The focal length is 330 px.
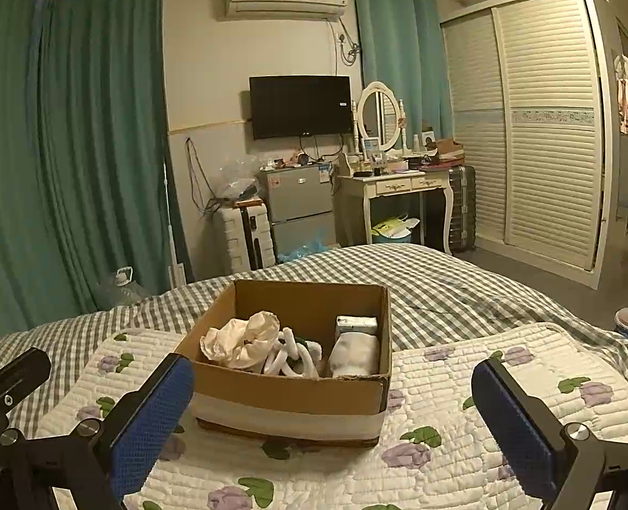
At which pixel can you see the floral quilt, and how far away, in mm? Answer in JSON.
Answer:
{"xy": [389, 504], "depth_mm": 219}

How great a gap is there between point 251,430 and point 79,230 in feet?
6.990

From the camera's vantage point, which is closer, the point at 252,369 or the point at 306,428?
the point at 306,428

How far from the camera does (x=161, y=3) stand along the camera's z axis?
1.587m

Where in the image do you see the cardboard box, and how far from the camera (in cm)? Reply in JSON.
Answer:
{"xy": [292, 363], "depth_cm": 35.7}

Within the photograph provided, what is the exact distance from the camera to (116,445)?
5.9cm

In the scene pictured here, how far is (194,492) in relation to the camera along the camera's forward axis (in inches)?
9.97

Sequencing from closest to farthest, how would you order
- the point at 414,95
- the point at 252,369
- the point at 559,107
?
the point at 252,369 < the point at 559,107 < the point at 414,95

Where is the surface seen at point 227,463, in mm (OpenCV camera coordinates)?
(-95, 219, 295)

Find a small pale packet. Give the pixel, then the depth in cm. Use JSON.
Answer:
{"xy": [357, 325], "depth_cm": 41.1}

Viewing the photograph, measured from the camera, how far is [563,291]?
5.373 ft

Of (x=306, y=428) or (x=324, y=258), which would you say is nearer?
(x=306, y=428)

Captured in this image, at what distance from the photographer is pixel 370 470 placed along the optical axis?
265mm

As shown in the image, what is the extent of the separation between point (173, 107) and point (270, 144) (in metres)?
0.702

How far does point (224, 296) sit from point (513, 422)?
39.5cm

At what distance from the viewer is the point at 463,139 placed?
2.478 metres

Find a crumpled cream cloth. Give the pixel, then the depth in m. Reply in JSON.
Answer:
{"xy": [243, 339], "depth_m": 0.362}

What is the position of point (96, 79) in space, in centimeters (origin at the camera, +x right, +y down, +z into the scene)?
(-143.9, -113.7, 160.5)

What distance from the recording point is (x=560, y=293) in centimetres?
161.9

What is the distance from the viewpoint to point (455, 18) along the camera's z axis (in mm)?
2074

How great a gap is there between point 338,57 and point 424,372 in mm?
2362

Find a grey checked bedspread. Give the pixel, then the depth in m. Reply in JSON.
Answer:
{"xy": [470, 293], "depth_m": 0.521}
